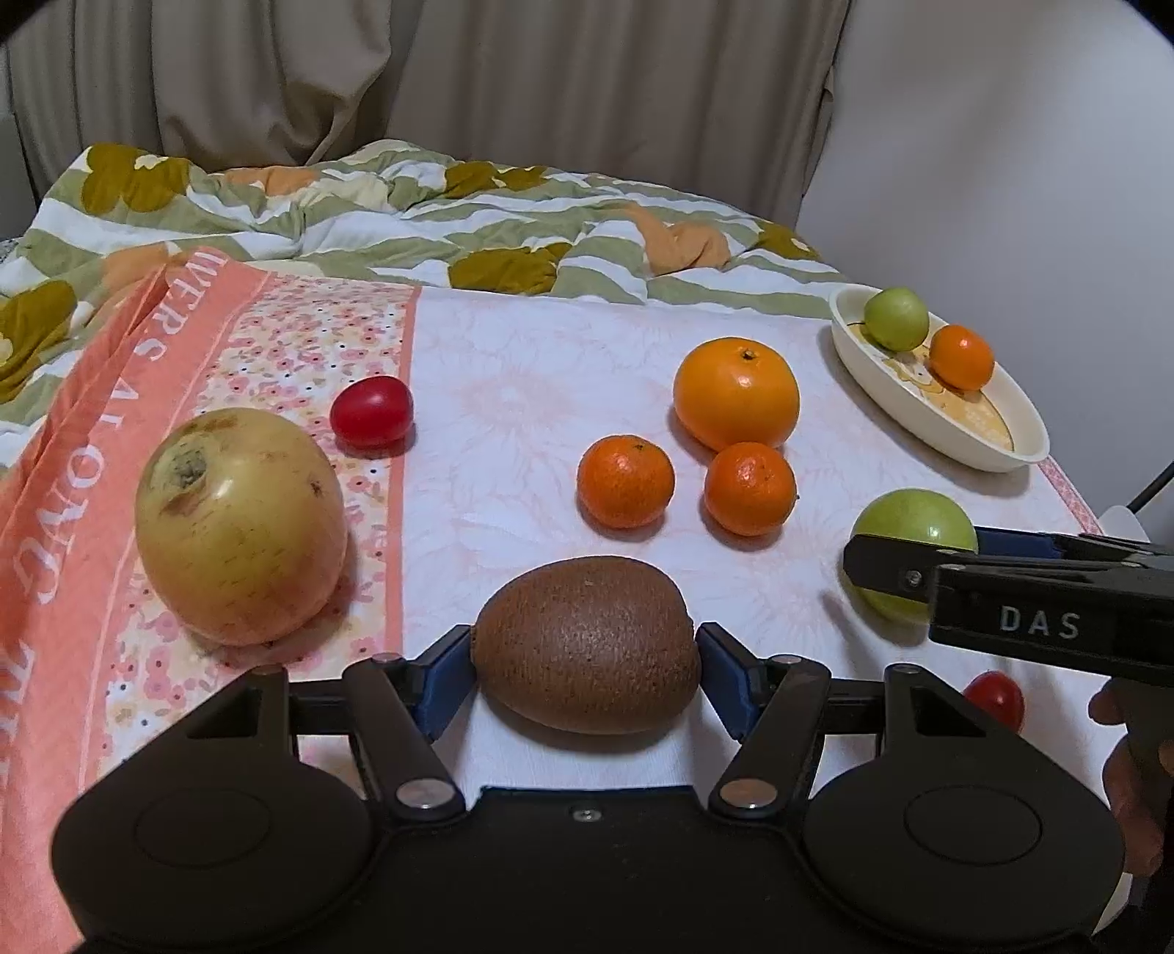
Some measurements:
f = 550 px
Q: If this image were mirrored top-to-bottom, would the green apple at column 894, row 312 then be to the right or left of the brown kiwi-like fruit at column 585, row 643?
A: right
Q: If fog creeps into the image from the top edge, which of the green apple or the brown kiwi-like fruit at column 585, row 643 is swallowed first?
A: the green apple
Q: To put the green apple at the image centre by sliding the object itself, should it move right or left?
A: left
Q: After rotating the image 180 degrees, would the brown kiwi-like fruit at column 585, row 643 be shown higher than the green apple?
A: yes
Q: Moving sideways at a steady speed, the cream plate at column 996, row 428 would exit the picture quickest by heading which way, left or right?
A: right
